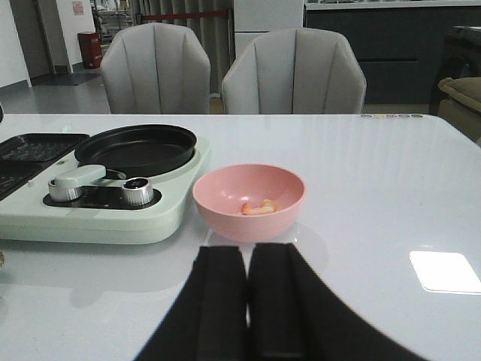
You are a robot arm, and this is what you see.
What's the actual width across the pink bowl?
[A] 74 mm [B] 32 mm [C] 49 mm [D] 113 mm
[D]

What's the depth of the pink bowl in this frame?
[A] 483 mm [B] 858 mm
[A]

